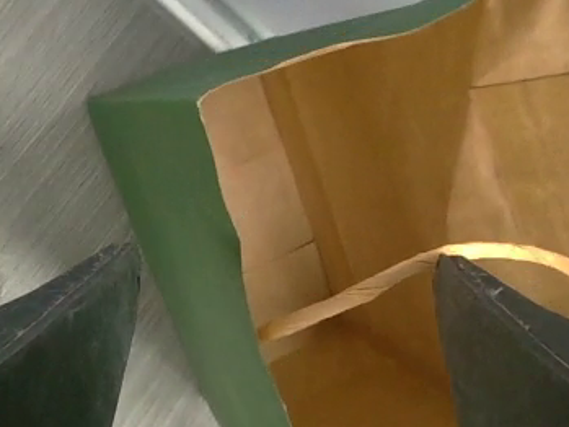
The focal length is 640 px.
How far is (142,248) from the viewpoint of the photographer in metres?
0.396

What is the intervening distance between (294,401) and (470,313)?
29.3 centimetres

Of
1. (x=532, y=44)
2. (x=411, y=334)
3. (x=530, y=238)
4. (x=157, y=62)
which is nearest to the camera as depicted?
(x=532, y=44)

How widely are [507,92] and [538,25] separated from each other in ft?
0.085

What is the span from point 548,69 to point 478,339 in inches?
4.72

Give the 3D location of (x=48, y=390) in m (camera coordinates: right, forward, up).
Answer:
(-0.036, 0.098, -0.027)

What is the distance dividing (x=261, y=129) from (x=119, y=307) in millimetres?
291

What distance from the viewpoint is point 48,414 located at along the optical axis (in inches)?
3.89

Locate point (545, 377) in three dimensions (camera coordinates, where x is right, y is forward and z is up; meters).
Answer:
(0.035, 0.085, -0.022)

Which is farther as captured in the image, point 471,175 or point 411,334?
point 411,334

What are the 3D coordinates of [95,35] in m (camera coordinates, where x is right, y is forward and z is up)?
(-0.111, 0.373, 0.105)

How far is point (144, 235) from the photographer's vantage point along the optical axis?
1.167 feet

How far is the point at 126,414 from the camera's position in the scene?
0.414 metres

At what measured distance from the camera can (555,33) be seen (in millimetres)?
193

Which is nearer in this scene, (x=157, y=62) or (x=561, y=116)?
(x=561, y=116)

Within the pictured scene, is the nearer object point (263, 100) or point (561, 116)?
point (561, 116)

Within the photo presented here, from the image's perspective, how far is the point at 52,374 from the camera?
0.327 feet

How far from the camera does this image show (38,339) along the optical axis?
3.70 inches

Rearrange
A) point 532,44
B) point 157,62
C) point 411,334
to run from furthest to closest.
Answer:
point 157,62 → point 411,334 → point 532,44

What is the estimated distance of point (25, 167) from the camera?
0.369 metres

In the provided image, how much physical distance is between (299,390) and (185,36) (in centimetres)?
23.2

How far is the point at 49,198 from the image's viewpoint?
377 millimetres

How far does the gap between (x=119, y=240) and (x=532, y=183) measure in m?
0.258
